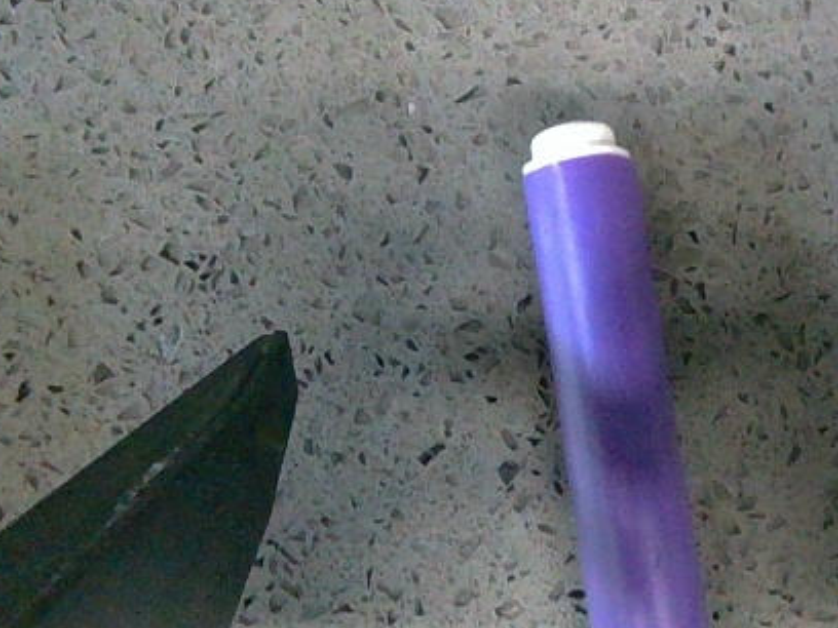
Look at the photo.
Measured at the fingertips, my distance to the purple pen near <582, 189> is two centimetres.
